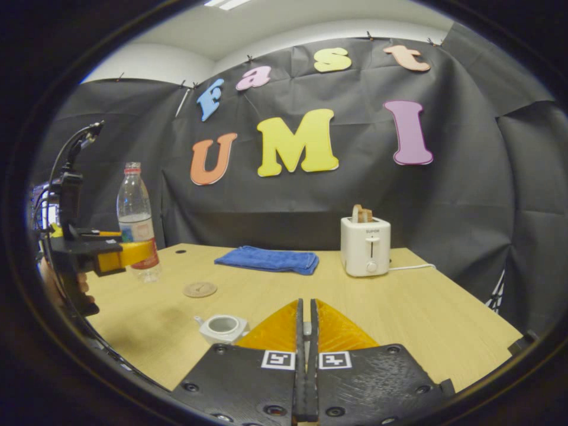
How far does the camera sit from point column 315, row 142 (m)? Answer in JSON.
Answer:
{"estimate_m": 0.711}
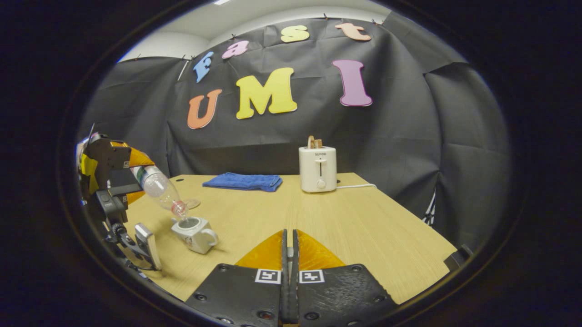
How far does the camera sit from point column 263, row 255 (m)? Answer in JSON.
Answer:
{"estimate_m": 0.089}
